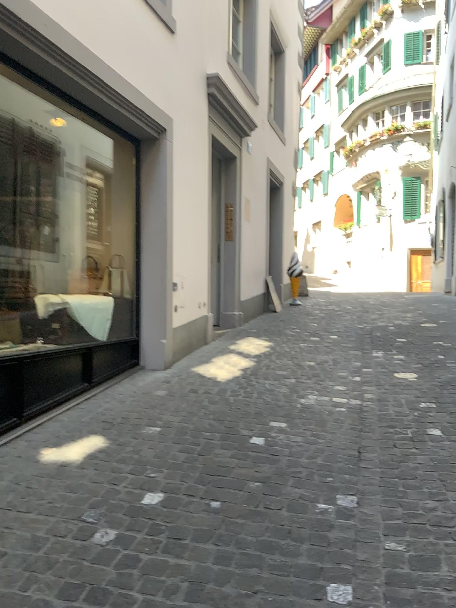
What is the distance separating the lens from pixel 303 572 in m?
1.93

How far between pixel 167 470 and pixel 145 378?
170 cm

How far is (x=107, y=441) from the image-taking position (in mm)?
3103

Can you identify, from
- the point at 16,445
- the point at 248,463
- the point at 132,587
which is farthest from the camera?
the point at 16,445

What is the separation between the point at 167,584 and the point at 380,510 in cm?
101

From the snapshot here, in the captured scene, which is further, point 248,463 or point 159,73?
point 159,73

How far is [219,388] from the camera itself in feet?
13.6

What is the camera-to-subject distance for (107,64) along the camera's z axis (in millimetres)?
3669

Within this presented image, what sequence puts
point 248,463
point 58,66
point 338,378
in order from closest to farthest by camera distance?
point 248,463 < point 58,66 < point 338,378

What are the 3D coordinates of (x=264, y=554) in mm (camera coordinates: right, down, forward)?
(138, 965, 2025)

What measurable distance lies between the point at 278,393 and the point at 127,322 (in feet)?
5.50

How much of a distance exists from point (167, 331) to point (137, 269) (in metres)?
0.68

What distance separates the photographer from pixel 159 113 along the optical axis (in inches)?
180

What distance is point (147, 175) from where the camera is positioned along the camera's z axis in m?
4.87

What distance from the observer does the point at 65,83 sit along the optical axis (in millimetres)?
3586

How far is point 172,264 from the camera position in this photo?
4.85 metres

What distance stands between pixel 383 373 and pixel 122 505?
2.76m

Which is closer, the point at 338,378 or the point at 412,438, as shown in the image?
the point at 412,438

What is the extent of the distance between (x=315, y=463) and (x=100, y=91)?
285cm

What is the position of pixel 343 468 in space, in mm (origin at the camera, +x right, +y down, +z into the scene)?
(601, 857, 2749)

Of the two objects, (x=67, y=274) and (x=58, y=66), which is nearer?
(x=58, y=66)

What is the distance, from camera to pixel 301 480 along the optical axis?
262 cm

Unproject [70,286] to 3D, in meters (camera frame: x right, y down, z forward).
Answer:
(-1.39, -0.15, 4.67)
